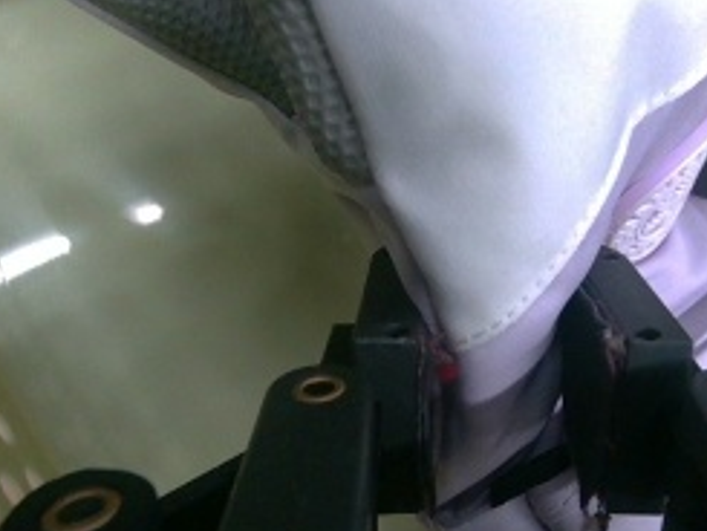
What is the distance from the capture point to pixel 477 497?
0.306 feet

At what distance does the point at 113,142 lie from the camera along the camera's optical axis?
0.188m

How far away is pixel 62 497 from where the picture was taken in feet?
0.204

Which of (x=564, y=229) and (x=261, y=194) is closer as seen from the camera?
(x=564, y=229)

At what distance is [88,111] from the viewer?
189 mm

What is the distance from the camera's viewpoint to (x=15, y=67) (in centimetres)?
18.8

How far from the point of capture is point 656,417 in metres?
0.070

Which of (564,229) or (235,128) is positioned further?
(235,128)

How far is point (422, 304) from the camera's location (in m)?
0.081

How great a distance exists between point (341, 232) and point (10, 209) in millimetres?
88

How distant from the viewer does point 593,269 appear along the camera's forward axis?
8.6 cm

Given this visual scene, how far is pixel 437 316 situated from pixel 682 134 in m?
0.052

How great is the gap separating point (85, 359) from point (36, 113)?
70 millimetres

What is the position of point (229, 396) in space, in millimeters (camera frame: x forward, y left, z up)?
(177, 33, -36)

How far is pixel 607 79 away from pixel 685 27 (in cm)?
1.5

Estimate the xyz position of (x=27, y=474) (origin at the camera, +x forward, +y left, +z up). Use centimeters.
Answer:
(14.7, 7.1, -4.6)

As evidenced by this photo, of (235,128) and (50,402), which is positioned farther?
(235,128)
